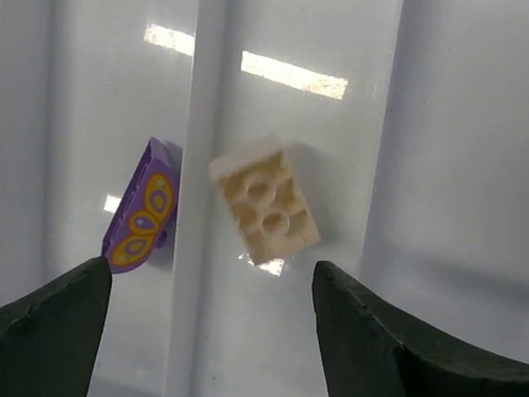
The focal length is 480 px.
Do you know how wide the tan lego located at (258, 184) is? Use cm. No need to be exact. 3
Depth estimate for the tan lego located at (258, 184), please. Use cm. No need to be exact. 21
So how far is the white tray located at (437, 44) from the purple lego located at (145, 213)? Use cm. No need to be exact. 14
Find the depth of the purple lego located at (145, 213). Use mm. 218
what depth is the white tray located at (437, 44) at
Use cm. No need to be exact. 19
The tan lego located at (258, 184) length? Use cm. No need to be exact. 5
